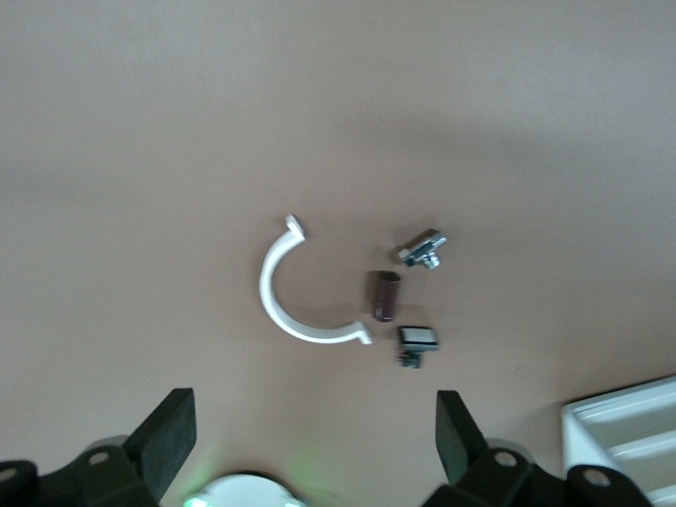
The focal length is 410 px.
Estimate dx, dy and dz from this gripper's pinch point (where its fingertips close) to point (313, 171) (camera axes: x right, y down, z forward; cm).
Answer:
(-2.2, -16.3, 31.2)

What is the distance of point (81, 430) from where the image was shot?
1.995 feet

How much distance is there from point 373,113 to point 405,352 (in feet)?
1.070

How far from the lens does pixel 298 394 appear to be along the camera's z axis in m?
0.607

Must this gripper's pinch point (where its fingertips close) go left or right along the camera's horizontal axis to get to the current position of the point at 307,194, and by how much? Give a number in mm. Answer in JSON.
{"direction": "left", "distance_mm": 29}

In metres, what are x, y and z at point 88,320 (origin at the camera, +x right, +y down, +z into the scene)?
(-0.334, 0.083, 0.535)

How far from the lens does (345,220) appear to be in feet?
1.650

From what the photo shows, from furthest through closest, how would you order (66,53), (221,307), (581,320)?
(581,320) → (221,307) → (66,53)

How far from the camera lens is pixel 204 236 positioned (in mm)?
499

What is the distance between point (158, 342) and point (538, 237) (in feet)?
1.720

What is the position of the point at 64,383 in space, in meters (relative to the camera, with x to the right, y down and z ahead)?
(-0.390, 0.178, 0.573)

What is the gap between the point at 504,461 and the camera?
104mm

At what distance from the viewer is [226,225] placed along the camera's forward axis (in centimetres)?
49.6

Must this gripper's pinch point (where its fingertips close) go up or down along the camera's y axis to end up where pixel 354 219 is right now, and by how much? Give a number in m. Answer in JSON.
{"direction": "up", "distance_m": 0.110}

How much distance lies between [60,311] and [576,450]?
77.2 cm

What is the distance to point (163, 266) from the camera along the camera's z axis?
512 mm

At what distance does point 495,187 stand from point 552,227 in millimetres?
100

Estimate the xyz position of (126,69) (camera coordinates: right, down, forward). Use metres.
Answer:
(-0.223, -0.196, 0.421)

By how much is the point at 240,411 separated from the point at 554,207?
52.2 centimetres

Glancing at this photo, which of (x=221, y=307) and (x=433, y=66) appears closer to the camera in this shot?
(x=433, y=66)

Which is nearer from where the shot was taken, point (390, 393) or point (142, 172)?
point (142, 172)

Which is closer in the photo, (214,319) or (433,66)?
(433,66)

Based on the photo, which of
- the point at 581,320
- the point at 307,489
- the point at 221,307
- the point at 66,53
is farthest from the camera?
the point at 307,489

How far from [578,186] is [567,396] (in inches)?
13.57

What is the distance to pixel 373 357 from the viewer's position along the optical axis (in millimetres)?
589

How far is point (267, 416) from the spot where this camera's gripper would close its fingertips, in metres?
0.500

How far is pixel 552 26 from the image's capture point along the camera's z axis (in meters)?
0.431
